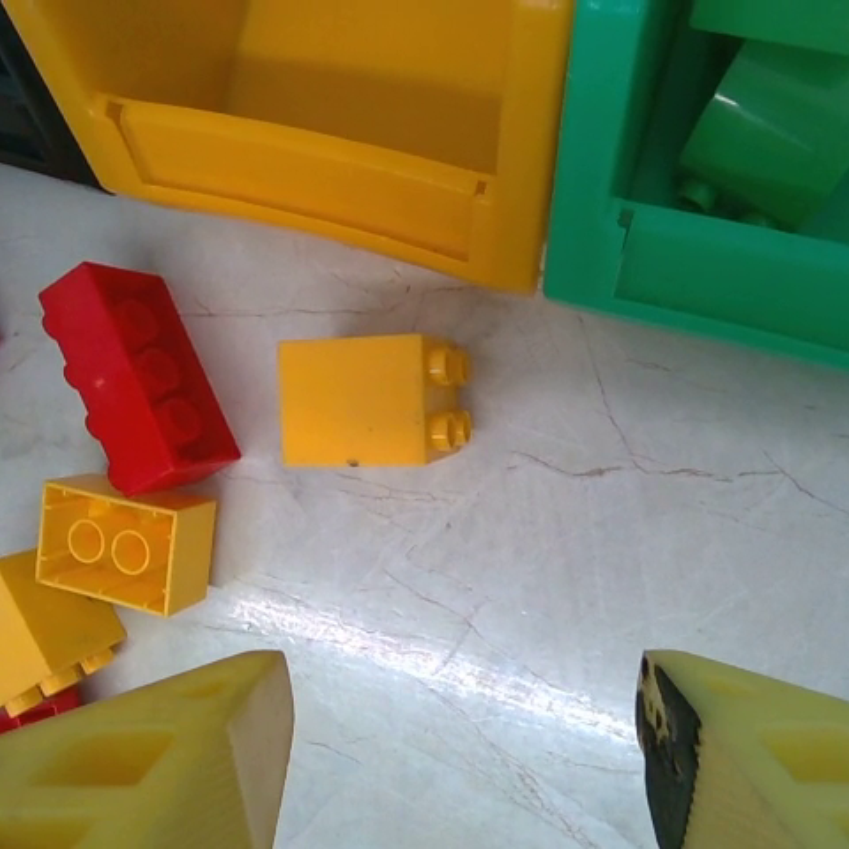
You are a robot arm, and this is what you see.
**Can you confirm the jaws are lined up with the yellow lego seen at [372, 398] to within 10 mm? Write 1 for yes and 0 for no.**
0

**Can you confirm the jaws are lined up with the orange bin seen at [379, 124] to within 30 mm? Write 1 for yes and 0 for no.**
0

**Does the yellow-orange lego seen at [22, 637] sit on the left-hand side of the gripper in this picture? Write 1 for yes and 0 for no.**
1

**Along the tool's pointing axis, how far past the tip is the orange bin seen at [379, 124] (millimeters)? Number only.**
141

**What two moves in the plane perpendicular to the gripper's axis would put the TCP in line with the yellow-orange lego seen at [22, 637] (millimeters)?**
128 left, then 72 down

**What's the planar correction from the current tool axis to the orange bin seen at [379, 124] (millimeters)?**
22 left, then 63 up

